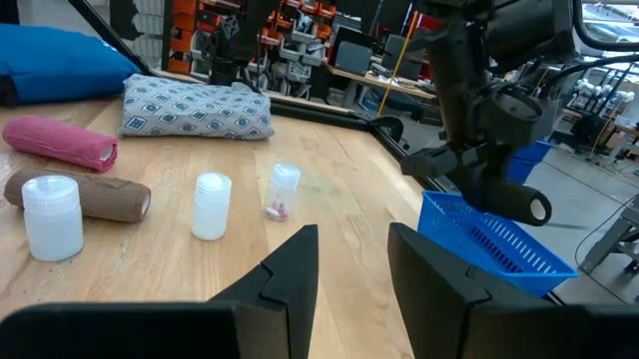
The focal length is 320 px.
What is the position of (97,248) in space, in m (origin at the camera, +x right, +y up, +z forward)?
(-0.193, -0.059, 0.274)

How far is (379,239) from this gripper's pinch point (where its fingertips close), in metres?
0.31

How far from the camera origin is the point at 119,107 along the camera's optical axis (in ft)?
1.80

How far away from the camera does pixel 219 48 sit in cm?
62.3

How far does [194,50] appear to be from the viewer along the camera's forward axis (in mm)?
2557

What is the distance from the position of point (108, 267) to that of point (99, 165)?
0.15 m

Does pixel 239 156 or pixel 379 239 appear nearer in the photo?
pixel 379 239

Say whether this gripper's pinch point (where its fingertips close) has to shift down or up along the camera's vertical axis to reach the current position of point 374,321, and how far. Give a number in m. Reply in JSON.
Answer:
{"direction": "down", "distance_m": 0.109}

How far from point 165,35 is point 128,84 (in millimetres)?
2572

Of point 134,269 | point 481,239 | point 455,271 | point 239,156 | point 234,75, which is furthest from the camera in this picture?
point 234,75

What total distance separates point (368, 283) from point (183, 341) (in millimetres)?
314

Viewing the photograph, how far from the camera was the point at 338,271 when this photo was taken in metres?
0.33

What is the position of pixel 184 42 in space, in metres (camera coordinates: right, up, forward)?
(-1.138, 1.155, 2.656)

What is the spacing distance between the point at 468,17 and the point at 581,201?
4293mm

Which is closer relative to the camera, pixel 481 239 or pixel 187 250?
pixel 187 250

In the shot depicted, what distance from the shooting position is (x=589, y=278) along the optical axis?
226.6 cm

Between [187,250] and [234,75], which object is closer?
[187,250]

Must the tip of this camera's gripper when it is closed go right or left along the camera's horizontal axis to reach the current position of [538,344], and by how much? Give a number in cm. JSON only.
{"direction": "right", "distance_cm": 1.8}

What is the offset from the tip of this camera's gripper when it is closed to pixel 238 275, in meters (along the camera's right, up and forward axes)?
(-0.086, -0.068, 0.183)

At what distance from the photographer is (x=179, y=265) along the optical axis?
28.4cm

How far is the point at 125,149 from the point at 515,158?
3.40m

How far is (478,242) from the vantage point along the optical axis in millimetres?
446

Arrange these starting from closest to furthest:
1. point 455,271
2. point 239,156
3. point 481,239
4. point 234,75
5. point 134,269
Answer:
point 455,271
point 134,269
point 481,239
point 239,156
point 234,75

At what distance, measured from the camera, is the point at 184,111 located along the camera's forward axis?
472 mm

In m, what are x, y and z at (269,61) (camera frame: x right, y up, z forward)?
(-0.400, 0.928, 2.485)

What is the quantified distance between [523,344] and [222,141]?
535 mm

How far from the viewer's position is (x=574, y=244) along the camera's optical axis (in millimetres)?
2638
